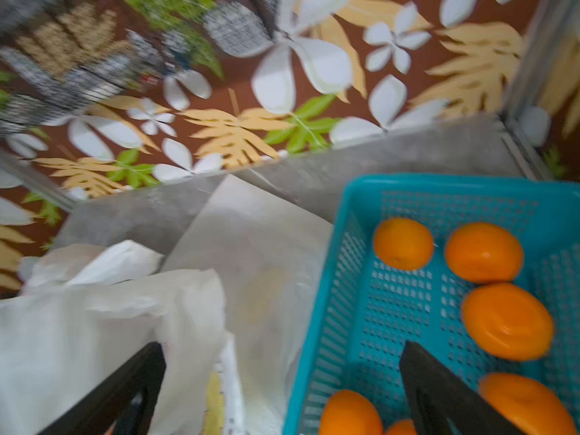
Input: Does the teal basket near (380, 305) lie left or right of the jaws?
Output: right
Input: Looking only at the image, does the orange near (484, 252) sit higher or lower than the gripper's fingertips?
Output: higher
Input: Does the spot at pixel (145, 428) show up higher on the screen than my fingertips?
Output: no
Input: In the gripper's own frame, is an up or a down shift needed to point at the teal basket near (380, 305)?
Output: down
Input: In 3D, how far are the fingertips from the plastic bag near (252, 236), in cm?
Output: 37.2cm
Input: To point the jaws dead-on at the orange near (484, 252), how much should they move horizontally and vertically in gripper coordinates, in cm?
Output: right by 23.6cm / down by 7.4cm
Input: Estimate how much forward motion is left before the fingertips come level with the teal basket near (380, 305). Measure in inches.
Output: 7.8in
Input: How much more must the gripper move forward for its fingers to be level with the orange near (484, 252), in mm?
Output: 177mm
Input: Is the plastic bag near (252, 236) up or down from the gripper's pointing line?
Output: down
